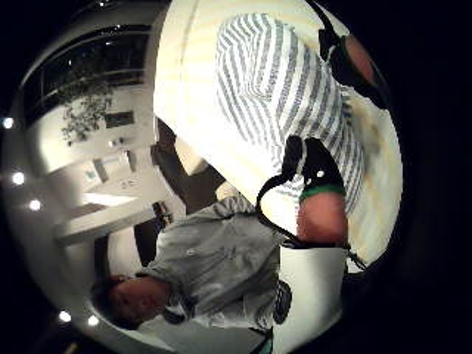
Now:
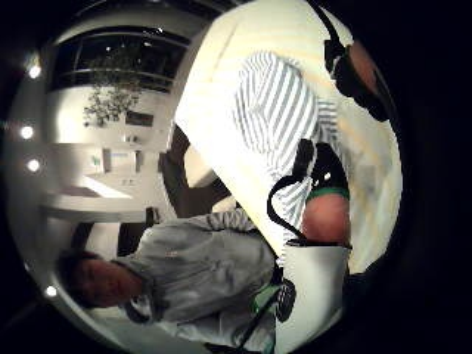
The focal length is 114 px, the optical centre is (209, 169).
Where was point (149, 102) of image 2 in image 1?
[125, 99]
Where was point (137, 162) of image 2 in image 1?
[131, 162]
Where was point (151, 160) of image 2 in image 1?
[143, 155]
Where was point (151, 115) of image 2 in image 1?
[130, 112]
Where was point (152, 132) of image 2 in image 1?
[136, 127]
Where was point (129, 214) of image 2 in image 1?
[138, 215]
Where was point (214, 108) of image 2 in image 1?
[194, 92]
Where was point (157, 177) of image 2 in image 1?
[154, 171]
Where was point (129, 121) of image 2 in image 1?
[109, 125]
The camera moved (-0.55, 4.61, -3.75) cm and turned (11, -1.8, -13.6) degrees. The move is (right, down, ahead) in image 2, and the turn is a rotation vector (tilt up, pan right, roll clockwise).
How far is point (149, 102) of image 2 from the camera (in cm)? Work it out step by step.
In image 1: (125, 99)
Lens distortion: too large to triangulate
Depth by eye ≈ 226.8 cm
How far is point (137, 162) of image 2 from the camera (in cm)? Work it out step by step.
In image 1: (131, 162)
Lens distortion: too large to triangulate
Depth by eye ≈ 312.5 cm
